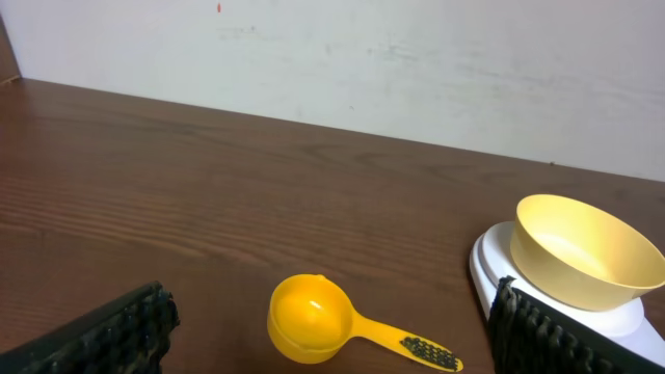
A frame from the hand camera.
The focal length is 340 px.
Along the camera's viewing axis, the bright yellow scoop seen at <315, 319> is 267 millimetres out.
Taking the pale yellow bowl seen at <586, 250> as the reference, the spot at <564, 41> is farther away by 192 millimetres.
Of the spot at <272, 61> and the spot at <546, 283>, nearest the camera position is the spot at <546, 283>.
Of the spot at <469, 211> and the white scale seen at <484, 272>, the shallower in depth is the white scale seen at <484, 272>.
